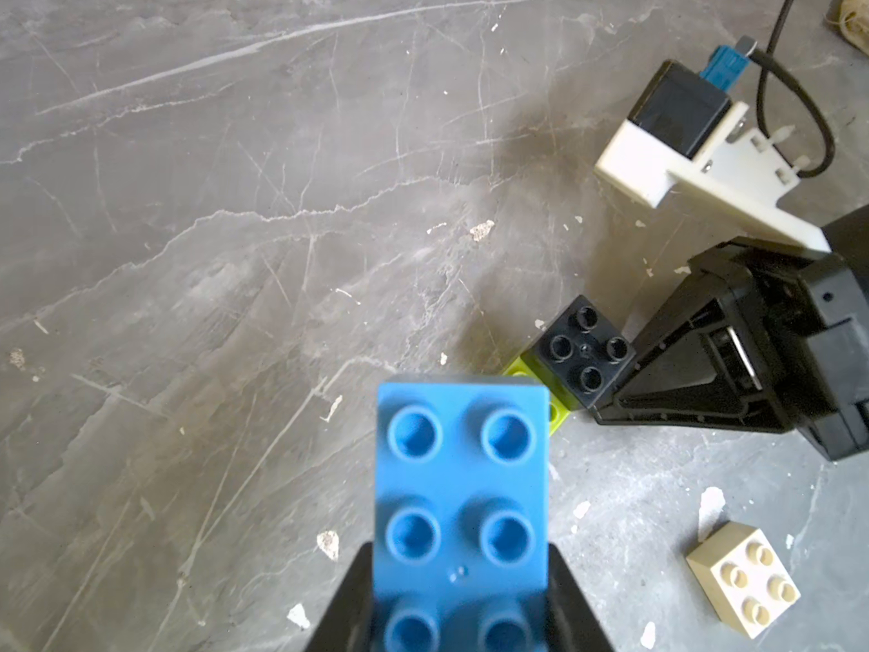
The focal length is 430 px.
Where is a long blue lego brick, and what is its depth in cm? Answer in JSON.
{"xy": [461, 549], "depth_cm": 7.6}
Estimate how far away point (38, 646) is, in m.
0.179
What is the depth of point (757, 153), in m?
0.164
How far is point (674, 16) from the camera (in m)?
0.294
